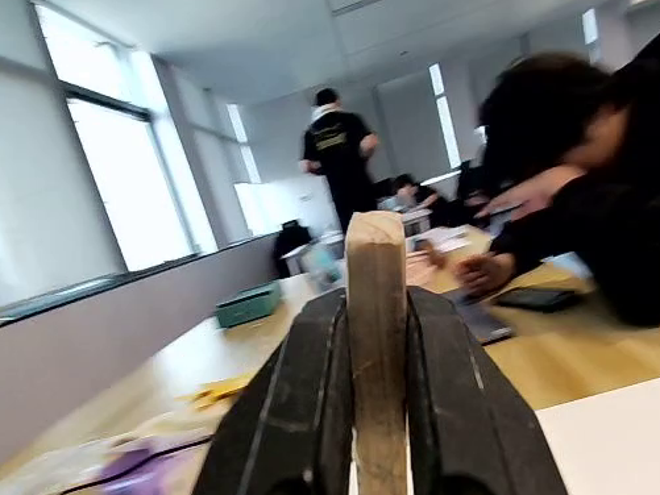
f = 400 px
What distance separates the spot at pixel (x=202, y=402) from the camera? 0.588 metres.
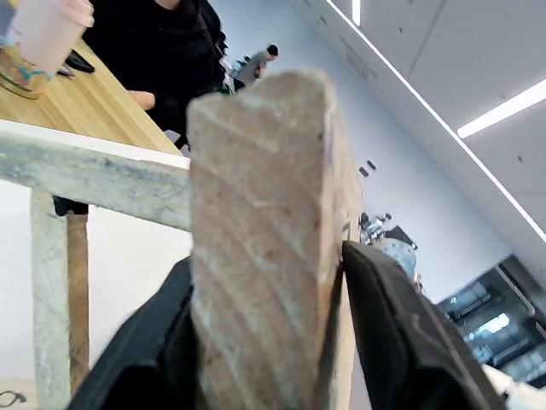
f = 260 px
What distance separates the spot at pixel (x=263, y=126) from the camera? 0.063 metres.
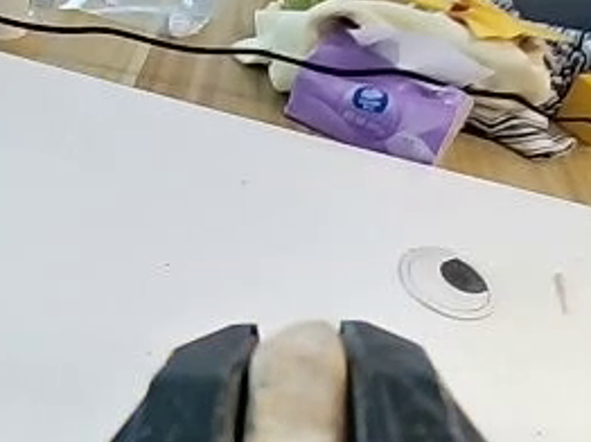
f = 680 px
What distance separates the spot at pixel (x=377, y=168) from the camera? 0.460 metres.
